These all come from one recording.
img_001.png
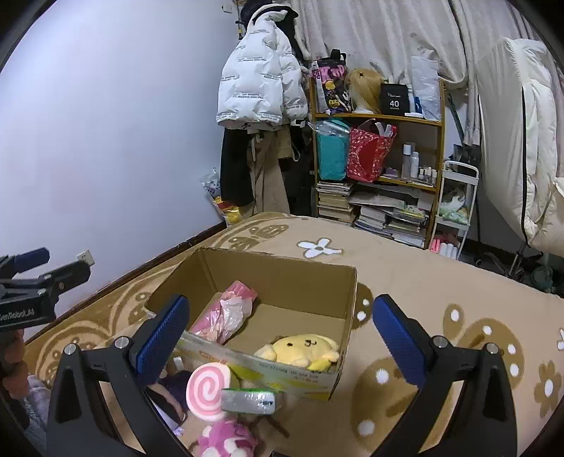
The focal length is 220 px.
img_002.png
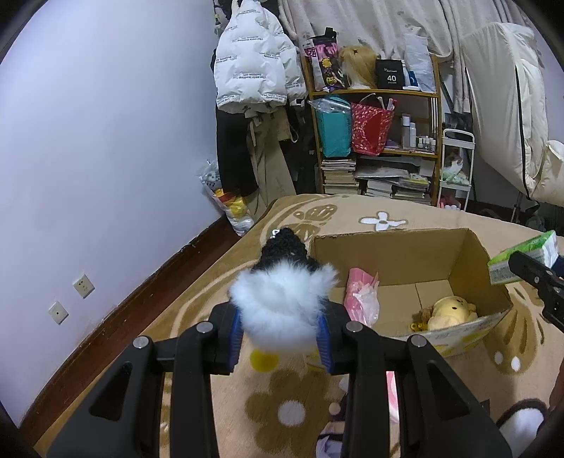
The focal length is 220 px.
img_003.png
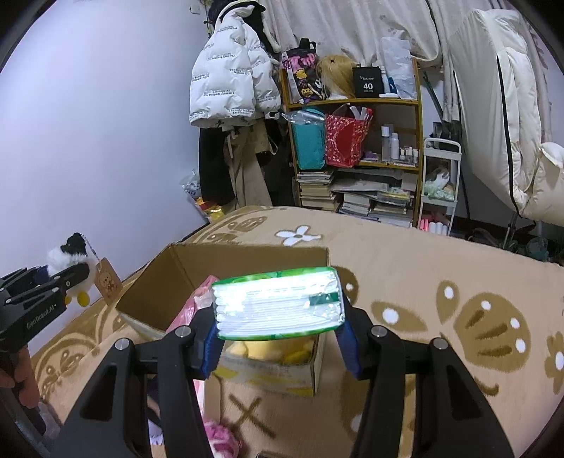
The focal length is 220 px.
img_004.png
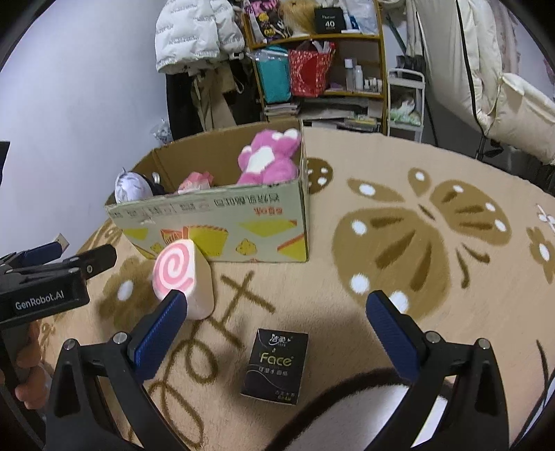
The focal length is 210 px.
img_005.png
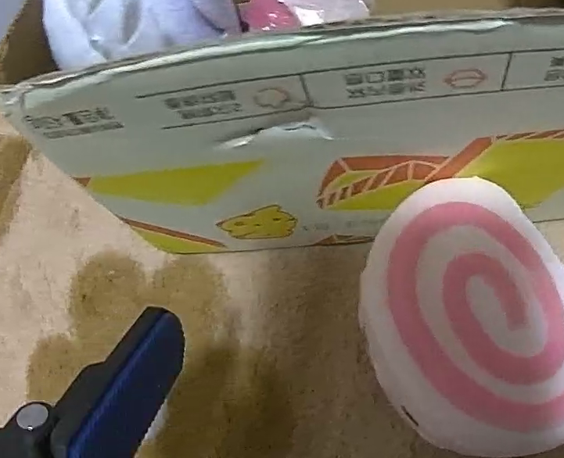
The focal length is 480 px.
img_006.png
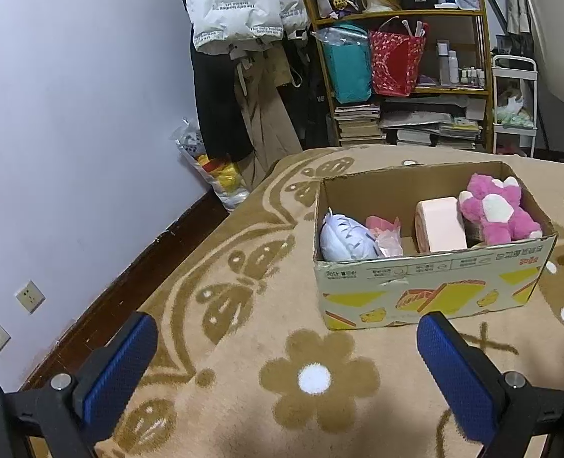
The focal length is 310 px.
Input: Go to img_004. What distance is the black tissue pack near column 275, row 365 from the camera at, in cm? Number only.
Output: 14.8
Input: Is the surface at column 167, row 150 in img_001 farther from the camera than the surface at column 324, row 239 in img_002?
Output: yes
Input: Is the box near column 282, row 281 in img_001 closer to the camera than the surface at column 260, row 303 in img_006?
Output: yes
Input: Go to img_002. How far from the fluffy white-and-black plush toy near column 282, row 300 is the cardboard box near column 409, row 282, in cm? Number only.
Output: 30.4
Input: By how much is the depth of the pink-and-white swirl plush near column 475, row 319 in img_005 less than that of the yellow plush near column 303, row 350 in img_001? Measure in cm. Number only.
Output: 10.6
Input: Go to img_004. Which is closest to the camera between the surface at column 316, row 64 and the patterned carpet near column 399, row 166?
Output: patterned carpet near column 399, row 166
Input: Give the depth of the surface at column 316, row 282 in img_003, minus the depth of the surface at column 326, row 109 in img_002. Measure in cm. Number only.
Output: -85.5
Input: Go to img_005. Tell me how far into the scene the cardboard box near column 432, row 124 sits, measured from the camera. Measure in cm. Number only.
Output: 10.4
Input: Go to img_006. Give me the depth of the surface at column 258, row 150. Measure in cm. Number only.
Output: 128.5
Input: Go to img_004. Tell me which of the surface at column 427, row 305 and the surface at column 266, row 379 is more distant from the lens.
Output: surface at column 427, row 305
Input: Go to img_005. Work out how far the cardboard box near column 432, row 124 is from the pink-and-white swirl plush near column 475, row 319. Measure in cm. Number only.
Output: 4.9
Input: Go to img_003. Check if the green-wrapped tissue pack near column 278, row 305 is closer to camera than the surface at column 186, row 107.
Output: yes
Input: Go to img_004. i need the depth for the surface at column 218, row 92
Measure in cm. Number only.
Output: 99.3
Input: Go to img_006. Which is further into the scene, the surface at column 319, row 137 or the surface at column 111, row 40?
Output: surface at column 319, row 137
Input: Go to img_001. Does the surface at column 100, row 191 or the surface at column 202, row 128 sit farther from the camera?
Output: surface at column 202, row 128
